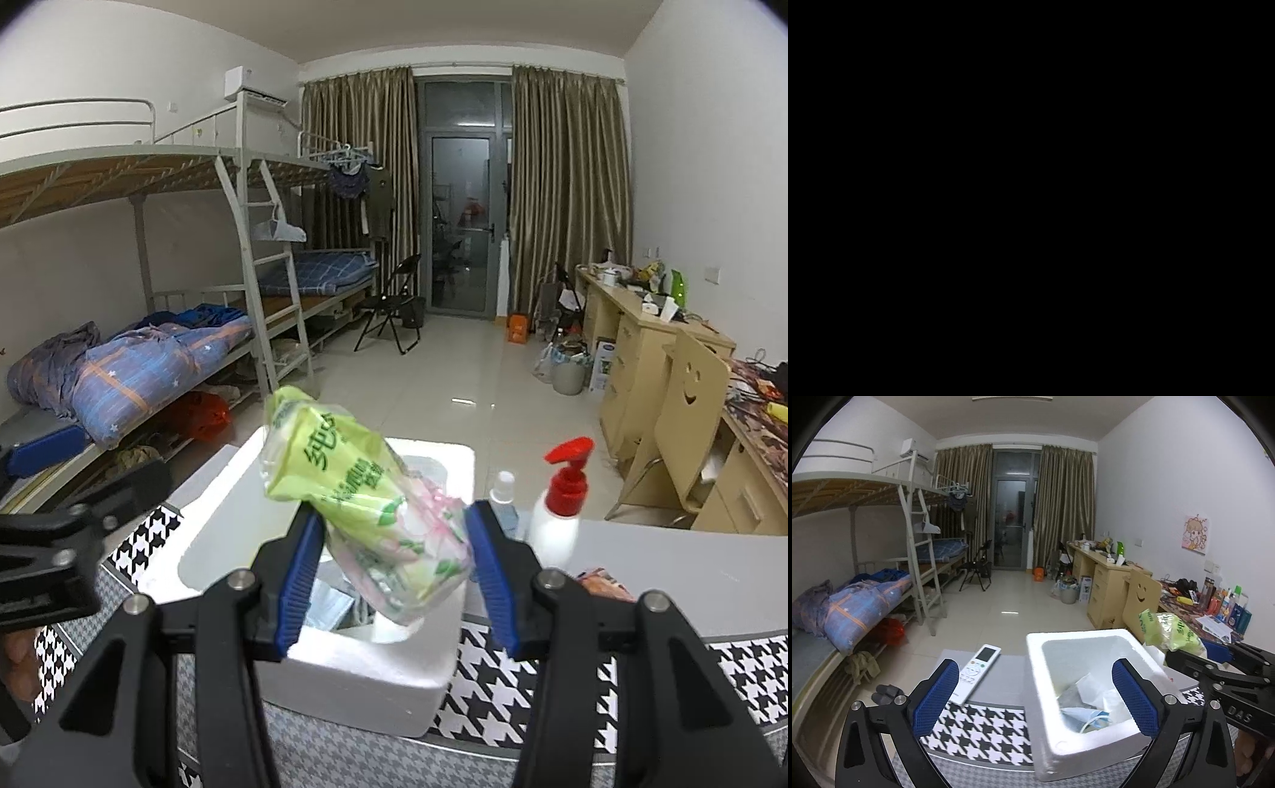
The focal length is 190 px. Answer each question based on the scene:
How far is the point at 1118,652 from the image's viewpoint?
0.275m

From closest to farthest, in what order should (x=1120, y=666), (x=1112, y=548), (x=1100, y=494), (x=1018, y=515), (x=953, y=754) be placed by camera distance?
(x=1120, y=666) → (x=953, y=754) → (x=1112, y=548) → (x=1100, y=494) → (x=1018, y=515)

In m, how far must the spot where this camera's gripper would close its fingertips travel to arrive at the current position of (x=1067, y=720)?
0.165

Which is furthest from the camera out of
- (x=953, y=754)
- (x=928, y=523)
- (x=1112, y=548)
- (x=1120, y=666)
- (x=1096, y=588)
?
(x=1112, y=548)

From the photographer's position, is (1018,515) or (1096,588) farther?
(1018,515)

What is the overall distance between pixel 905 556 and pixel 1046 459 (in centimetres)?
317.0

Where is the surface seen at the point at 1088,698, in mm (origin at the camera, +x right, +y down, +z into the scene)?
(85, 148, 260)

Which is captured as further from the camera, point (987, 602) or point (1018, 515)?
point (1018, 515)

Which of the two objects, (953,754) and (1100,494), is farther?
(1100,494)

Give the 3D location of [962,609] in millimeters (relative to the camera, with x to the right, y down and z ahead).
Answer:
(-897, 47, 2179)

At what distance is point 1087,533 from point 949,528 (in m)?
2.763

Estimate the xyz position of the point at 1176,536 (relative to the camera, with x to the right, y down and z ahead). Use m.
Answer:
(1.314, -0.641, 1.268)

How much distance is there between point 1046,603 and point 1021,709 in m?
2.228

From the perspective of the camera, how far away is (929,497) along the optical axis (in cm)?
203.2

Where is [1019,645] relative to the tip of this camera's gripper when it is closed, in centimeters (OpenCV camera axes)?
(-14.2, 32.8, 153.8)

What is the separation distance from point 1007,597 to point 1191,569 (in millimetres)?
2271

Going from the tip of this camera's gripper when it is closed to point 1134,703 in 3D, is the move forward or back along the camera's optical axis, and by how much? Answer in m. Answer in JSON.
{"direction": "back", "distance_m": 0.052}

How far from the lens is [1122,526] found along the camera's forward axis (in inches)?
90.79

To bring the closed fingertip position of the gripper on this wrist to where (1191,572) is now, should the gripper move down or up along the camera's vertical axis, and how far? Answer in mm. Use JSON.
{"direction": "up", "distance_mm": 314}

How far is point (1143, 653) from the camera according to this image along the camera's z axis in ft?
0.767

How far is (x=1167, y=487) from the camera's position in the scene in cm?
123.7

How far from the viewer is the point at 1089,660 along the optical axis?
27.9cm

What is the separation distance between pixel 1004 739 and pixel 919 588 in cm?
156.9

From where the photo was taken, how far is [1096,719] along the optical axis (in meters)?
0.176

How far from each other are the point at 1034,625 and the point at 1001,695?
166.2 cm

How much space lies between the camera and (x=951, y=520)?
3.156 metres

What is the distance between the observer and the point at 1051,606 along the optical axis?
2.448 m
